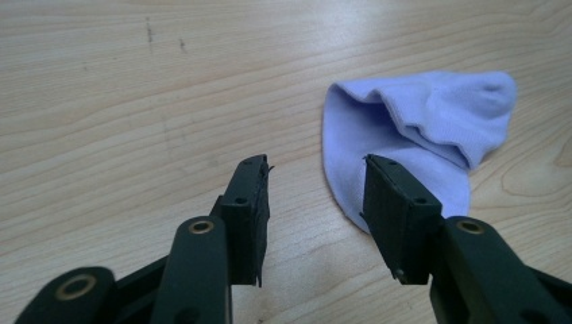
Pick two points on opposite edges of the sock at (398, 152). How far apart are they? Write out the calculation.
Real size ≈ 10.7 cm
Edges: (322, 160), (502, 142)
Apparent size = √((502 - 322)² + (160 - 142)²) = 181 px
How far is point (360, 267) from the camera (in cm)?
13.4
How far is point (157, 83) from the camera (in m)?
0.185
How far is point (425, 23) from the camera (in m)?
0.235
